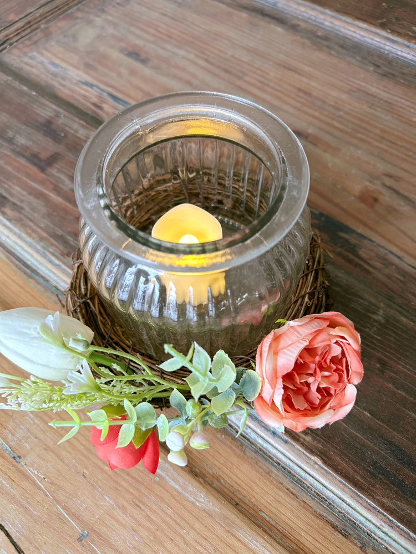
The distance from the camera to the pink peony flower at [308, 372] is 29 cm.
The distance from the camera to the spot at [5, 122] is 45 cm.
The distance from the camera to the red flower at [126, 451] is 30 cm.
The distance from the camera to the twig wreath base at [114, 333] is 36 cm.
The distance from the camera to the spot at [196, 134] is 36 cm.
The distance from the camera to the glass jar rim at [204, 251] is 29 cm.
